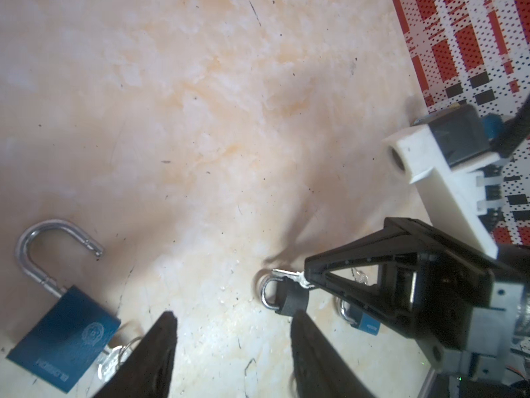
Would the key at (286, 274) need to move right or left in this photo to end up aligned with the gripper?
=> left
Is the gripper to the right or left of the black lock at (288, 297) in the image?
=> left
Does pushing the gripper 10 cm ahead make its fingertips undershoot the black lock at (288, 297)?
=> no
